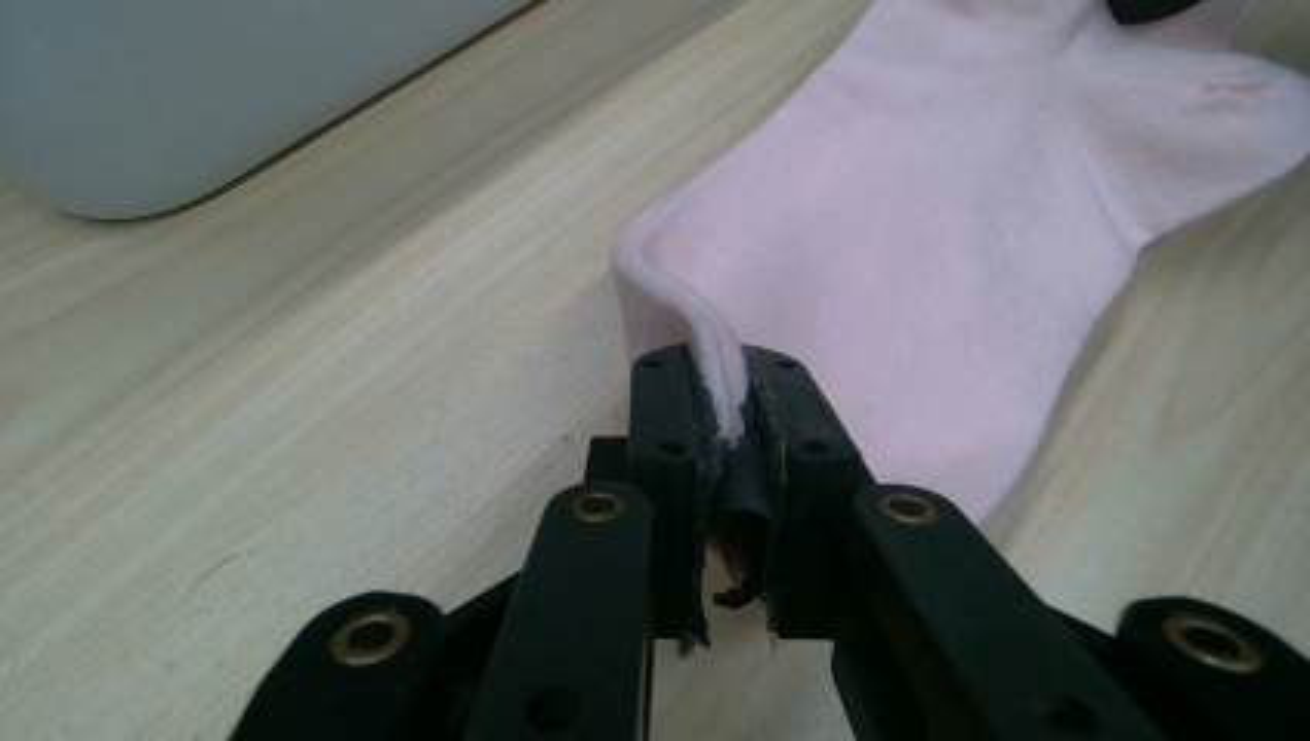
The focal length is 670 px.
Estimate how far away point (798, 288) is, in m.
0.127
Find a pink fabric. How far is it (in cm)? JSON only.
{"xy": [903, 242], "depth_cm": 13.4}
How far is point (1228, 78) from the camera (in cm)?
14.1
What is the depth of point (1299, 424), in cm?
14.6
